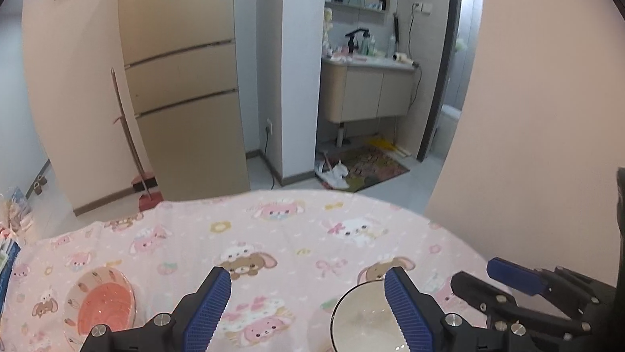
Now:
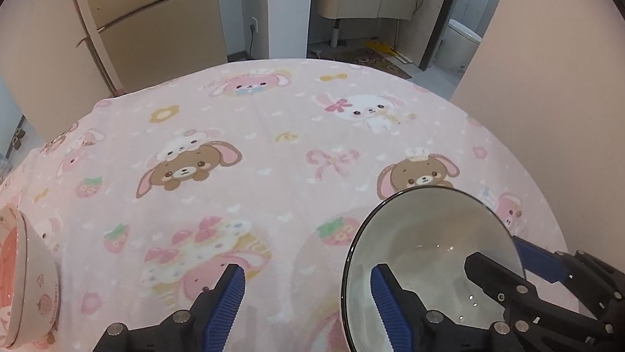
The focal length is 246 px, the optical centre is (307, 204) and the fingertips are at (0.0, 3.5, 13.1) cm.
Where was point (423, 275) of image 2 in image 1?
[381, 328]
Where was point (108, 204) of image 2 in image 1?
[185, 283]
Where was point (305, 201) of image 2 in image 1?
[315, 289]
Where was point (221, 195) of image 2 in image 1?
[266, 285]
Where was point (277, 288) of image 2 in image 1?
[299, 335]
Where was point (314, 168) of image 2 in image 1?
[320, 271]
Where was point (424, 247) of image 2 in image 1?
[379, 311]
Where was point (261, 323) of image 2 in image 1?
out of view
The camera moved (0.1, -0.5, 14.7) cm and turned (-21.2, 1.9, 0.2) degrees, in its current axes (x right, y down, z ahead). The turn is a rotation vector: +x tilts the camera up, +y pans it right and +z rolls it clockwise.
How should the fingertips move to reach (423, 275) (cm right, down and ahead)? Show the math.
In image 1: (381, 328)
Lens distortion: noticeable, but triangulation still works here
With the camera's turn undone = (381, 328) rotated by (21.2, -1.9, -0.2) degrees = (365, 227)
Disparity in x = 365 - 423 = -58 px
Pixels from centre = 365 - 307 = 58 px
Depth = (focal length × move right - pixels from centre × move ahead) / disparity = (246 × 0.1 - 58 × 14.7) / (-58) = (24.6 - 852.6) / (-58) = -828 / (-58) = 14.3 cm
Right of the camera ≈ 7.6 cm
Down from the camera ≈ 4.7 cm
Offset = (right, down, depth) - fingertips = (7.6, 4.7, 14.3) - (0.0, 3.5, 13.1) = (7.6, 1.2, 1.2) cm
Between the fingers? no
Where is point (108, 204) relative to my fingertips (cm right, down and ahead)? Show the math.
In image 1: (185, 283)
Lens distortion: too large to triangulate
Depth ≈ 16.8 cm
Right of the camera ≈ -18.1 cm
Down from the camera ≈ 0.0 cm
Offset = (right, down, depth) - fingertips = (-18.1, 0.0, 16.8) - (0.0, 3.5, 13.1) = (-18.1, -3.5, 3.7) cm
Between the fingers? no
